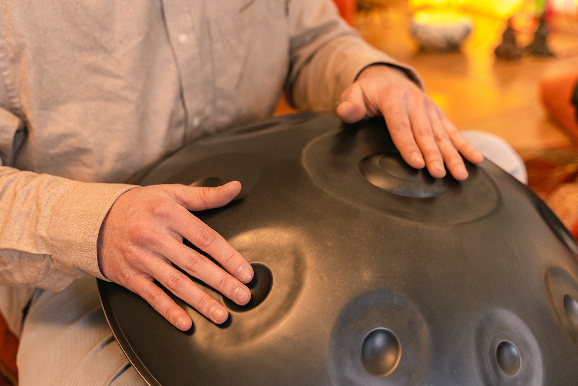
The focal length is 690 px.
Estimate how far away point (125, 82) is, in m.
0.909
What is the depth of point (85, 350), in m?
0.838
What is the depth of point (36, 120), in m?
0.883
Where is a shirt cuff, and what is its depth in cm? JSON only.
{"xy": [82, 223], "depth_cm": 77.8}
